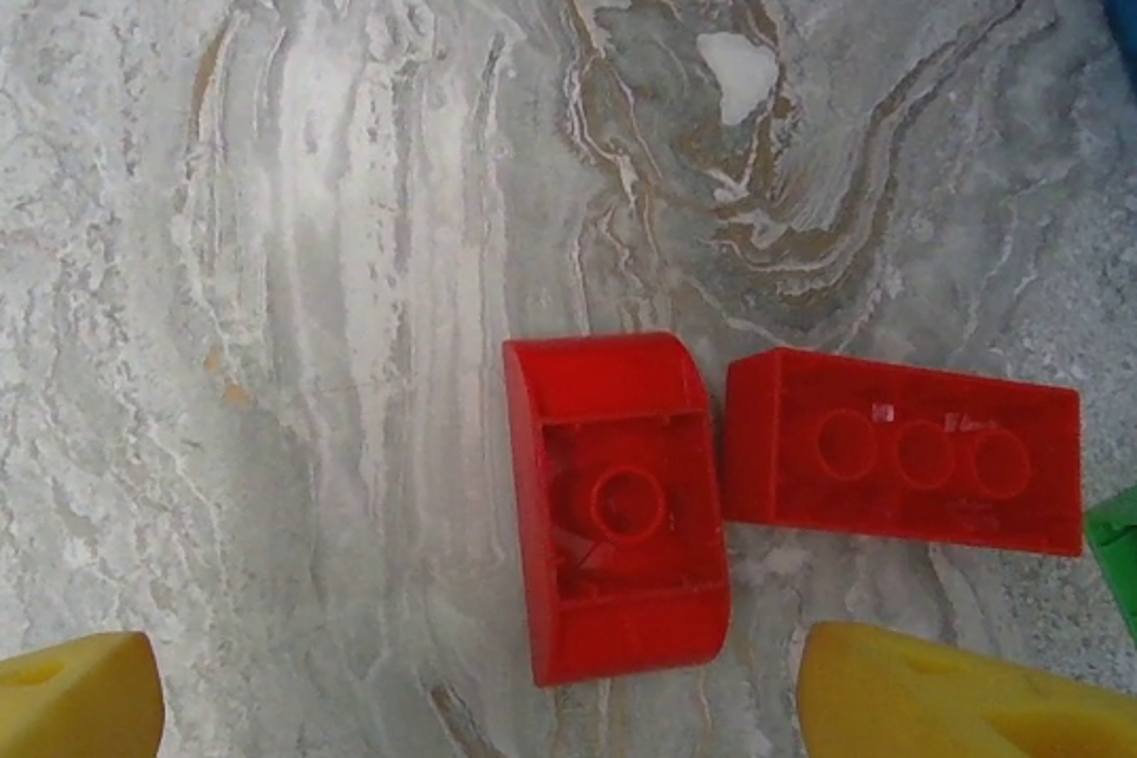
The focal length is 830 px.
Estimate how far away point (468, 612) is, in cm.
15.5
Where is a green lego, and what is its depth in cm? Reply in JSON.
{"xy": [1116, 524], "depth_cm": 17.3}
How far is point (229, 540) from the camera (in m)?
0.15
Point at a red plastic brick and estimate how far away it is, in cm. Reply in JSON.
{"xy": [608, 413], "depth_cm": 14.1}
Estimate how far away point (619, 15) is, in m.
0.18
